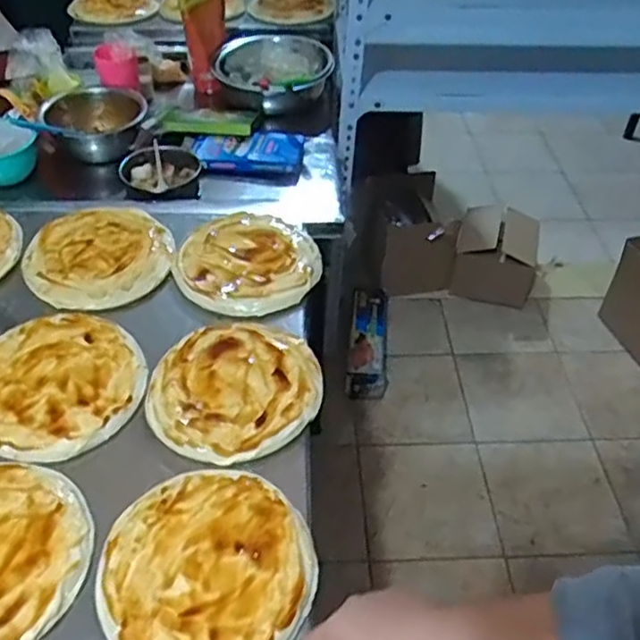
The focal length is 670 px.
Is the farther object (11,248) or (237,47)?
(237,47)

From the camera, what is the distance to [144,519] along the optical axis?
656 millimetres

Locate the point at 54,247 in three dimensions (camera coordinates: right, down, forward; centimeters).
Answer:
(-37.4, -10.3, 93.8)

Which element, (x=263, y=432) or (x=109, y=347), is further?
(x=109, y=347)

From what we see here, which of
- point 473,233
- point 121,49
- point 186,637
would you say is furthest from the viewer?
point 473,233

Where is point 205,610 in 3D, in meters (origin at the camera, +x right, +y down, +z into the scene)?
(-0.103, 0.259, 0.596)

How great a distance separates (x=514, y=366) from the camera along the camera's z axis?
6.038 feet

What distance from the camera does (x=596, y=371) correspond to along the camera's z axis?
1.881 m

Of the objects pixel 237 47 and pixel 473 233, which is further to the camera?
pixel 473 233

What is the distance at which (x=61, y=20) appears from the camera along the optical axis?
188.8 centimetres

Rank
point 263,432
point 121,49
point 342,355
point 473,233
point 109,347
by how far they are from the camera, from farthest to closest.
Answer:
1. point 473,233
2. point 342,355
3. point 121,49
4. point 109,347
5. point 263,432

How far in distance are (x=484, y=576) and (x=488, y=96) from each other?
1016 millimetres

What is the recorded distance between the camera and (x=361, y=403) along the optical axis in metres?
1.733

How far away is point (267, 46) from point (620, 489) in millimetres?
1311

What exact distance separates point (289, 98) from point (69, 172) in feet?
1.584

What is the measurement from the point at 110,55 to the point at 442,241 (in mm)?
1018

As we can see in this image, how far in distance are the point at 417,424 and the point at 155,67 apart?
3.446 feet

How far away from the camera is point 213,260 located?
3.055 ft

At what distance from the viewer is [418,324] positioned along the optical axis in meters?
1.937

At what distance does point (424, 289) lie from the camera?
2009 millimetres

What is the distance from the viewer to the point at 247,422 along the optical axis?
2.458 feet

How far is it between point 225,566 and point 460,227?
1482 mm

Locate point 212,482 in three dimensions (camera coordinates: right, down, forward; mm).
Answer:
(-111, 167, 686)
